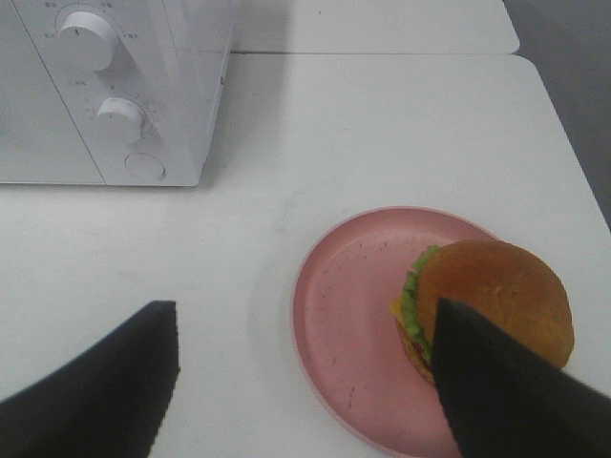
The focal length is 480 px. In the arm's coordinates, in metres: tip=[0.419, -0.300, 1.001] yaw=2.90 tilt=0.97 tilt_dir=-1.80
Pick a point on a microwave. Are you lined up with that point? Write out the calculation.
Microwave: pixel (143, 105)
Where the gripper would land if lowered straight down: below the image
Error right in the image ≈ -0.129 m
Error up in the image ≈ 0.253 m
Image right, in the arm's axes = (cos(yaw), sin(yaw)) = (cos(2.90), sin(2.90)) = (-0.971, 0.239)
Image up, in the arm's axes = (-sin(yaw), cos(yaw)) = (-0.239, -0.971)
Move = error right × image right + error up × image up = -0.129 × (-0.971, 0.239) + 0.253 × (-0.239, -0.971) = (0.065, -0.276) m
Goal = tip + move = (0.419, -0.300) + (0.065, -0.276) = (0.484, -0.576) m
Distance to move = √(0.065² + (-0.276)²) = 0.284 m
Lined up (within 0.02 m)? 0.284 ≥ 0.02, so no
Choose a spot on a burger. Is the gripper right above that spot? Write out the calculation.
Burger: pixel (492, 286)
Where the gripper would land if lowered straight down: below the image
Error right in the image ≈ 0.122 m
Error up in the image ≈ 0.090 m
Image right, in the arm's axes = (cos(yaw), sin(yaw)) = (cos(2.90), sin(2.90)) = (-0.971, 0.239)
Image up, in the arm's axes = (-sin(yaw), cos(yaw)) = (-0.239, -0.971)
Move = error right × image right + error up × image up = 0.122 × (-0.971, 0.239) + 0.090 × (-0.239, -0.971) = (-0.140, -0.058) m
Goal = tip + move = (0.419, -0.300) + (-0.140, -0.058) = (0.279, -0.358) m
Distance to move = √((-0.140)² + (-0.058)²) = 0.152 m
Lined up (within 0.02 m)? 0.152 ≥ 0.02, so no
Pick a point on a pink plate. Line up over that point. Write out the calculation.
Pink plate: pixel (348, 305)
Where the gripper would land if lowered straight down: below the image
Error right in the image ≈ 0.042 m
Error up in the image ≈ 0.123 m
Image right, in the arm's axes = (cos(yaw), sin(yaw)) = (cos(2.90), sin(2.90)) = (-0.971, 0.239)
Image up, in the arm's axes = (-sin(yaw), cos(yaw)) = (-0.239, -0.971)
Move = error right × image right + error up × image up = 0.042 × (-0.971, 0.239) + 0.123 × (-0.239, -0.971) = (-0.070, -0.109) m
Goal = tip + move = (0.419, -0.300) + (-0.070, -0.109) = (0.349, -0.409) m
Distance to move = √((-0.070)² + (-0.109)²) = 0.130 m
Lined up to begin with (within 0.02 m)? 0.130 ≥ 0.02, so no
